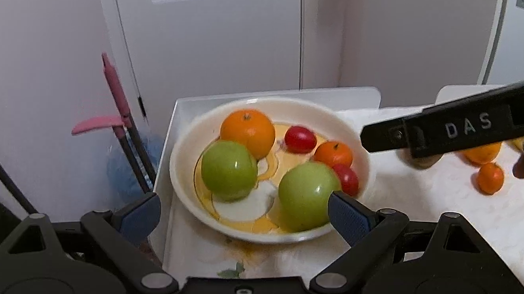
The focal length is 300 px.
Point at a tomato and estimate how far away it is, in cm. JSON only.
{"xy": [299, 139], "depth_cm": 31.4}
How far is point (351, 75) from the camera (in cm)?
119.0
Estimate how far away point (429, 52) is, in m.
0.62
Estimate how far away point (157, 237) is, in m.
0.23
